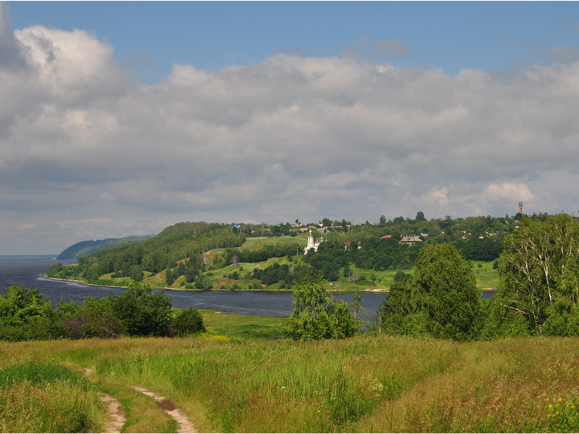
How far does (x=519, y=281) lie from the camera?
1447 inches

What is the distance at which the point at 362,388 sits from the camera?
10.9m

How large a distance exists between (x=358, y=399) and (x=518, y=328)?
92.2 feet

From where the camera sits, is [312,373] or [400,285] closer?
[312,373]

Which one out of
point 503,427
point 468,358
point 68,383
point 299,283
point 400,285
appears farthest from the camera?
point 400,285

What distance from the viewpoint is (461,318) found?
113 ft

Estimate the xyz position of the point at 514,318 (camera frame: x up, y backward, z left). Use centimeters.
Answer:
(-868, -3507, -1913)

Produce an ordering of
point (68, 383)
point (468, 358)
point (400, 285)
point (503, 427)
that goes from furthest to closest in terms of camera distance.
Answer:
1. point (400, 285)
2. point (468, 358)
3. point (68, 383)
4. point (503, 427)

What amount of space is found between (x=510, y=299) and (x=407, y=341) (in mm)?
22437

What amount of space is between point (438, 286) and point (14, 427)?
35945mm

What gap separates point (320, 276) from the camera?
35.5m

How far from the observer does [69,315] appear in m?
49.0

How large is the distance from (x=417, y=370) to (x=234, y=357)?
6.70 metres

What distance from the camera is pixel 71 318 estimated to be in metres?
42.8

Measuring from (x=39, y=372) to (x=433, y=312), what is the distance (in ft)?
111

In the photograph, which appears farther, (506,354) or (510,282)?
(510,282)

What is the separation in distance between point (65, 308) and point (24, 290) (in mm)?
5633

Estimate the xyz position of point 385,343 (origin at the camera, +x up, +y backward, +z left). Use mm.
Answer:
(-5582, -18162, -4220)

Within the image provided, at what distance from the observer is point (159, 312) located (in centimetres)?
5055

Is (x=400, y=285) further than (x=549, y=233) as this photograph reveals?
Yes

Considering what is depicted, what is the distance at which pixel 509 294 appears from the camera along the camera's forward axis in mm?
36503

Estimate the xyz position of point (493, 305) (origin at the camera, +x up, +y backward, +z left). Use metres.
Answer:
(-7.92, -36.70, -18.18)

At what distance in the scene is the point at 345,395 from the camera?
10.7 meters
